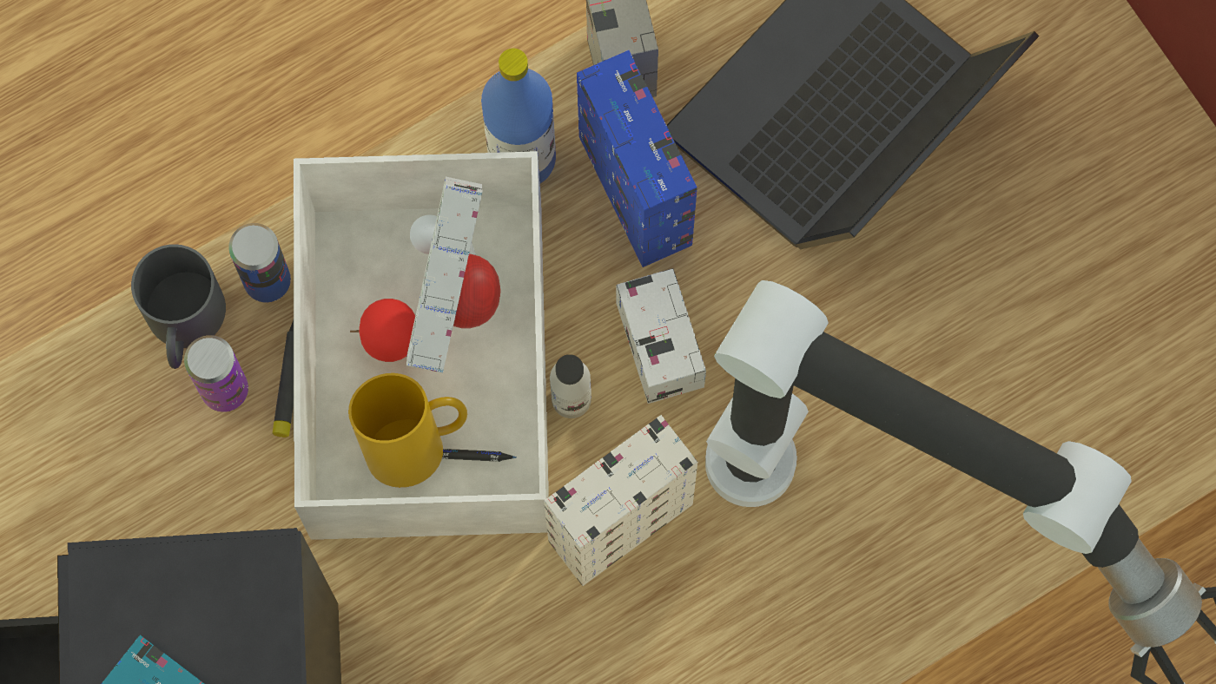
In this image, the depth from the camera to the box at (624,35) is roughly 3.18 m.
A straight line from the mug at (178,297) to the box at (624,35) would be 0.58 m long.
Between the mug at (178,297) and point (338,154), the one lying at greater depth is point (338,154).
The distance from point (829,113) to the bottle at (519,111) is 0.41 m.
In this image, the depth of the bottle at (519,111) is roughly 3.09 m.
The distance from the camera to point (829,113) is 3.30 m.
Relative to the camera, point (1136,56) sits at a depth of 3.33 m.
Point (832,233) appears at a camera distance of 3.15 m.
